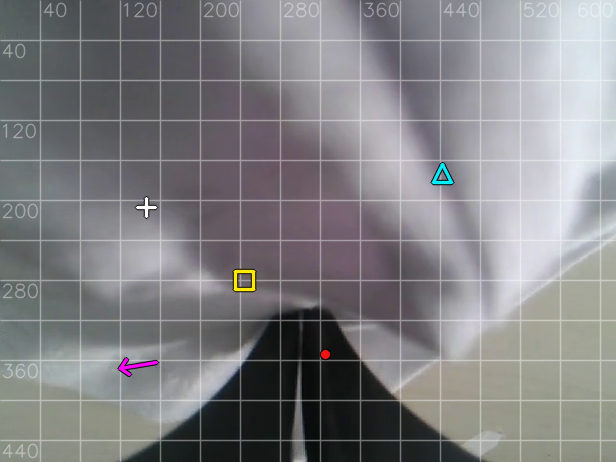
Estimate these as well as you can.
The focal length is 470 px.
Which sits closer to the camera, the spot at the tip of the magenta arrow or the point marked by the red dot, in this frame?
the point marked by the red dot
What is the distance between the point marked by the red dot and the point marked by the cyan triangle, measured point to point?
4.7 centimeters
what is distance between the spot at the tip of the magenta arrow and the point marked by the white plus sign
5.5 centimeters
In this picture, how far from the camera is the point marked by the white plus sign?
10.0 centimeters
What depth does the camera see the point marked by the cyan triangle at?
10.6 centimeters
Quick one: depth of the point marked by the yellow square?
11.3 centimeters
